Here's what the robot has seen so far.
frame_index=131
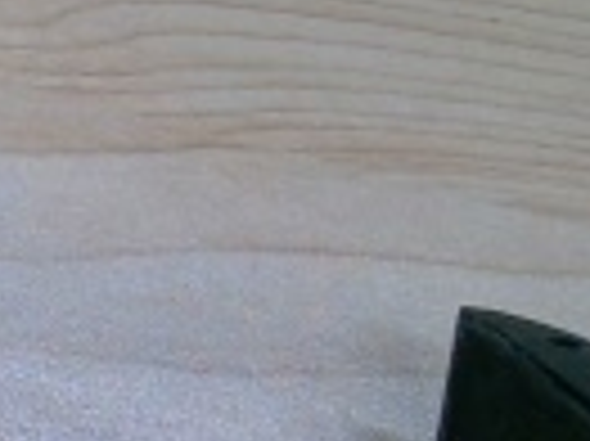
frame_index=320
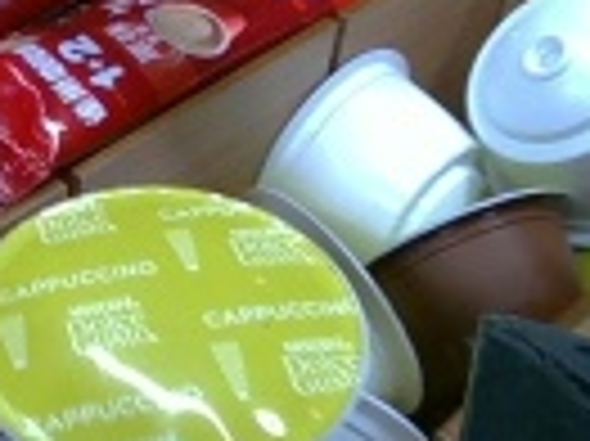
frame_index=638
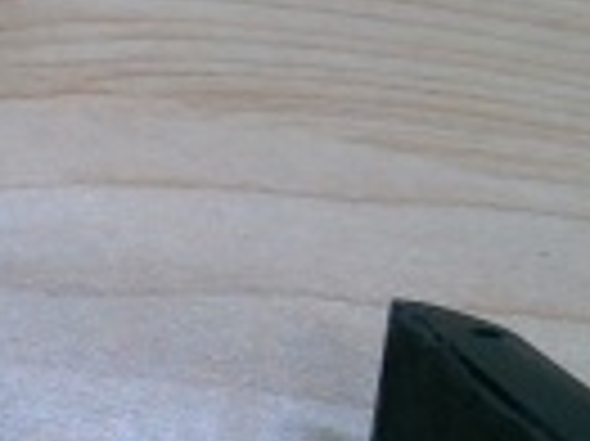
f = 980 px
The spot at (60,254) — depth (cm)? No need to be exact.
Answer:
12 cm
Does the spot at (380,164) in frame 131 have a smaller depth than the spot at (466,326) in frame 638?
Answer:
Nope
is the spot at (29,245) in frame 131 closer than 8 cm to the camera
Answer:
Nope
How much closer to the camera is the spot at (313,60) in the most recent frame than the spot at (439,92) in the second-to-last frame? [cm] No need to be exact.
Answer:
10 cm
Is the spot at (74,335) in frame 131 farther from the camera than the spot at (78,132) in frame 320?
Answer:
Nope
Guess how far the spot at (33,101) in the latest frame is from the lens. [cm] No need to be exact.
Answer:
13 cm
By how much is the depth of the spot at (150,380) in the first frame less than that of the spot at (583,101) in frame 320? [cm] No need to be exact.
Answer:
9 cm
